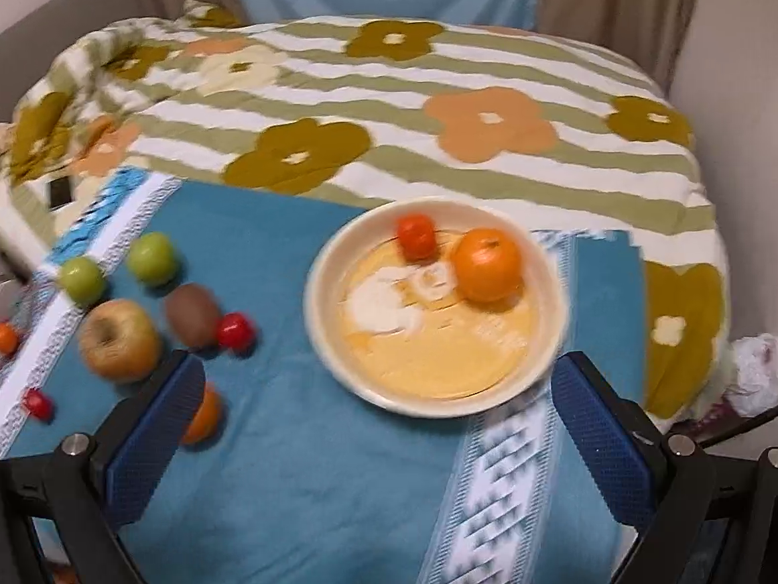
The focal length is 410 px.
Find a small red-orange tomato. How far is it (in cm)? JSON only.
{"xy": [417, 235], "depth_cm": 34.4}
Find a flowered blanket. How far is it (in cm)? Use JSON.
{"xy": [409, 117], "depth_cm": 83.0}
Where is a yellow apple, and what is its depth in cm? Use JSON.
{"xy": [119, 339], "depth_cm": 27.0}
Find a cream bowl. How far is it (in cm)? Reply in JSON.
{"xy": [551, 318], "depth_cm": 29.2}
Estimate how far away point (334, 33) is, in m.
1.151
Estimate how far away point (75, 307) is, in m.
0.358
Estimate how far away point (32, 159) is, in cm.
83.8
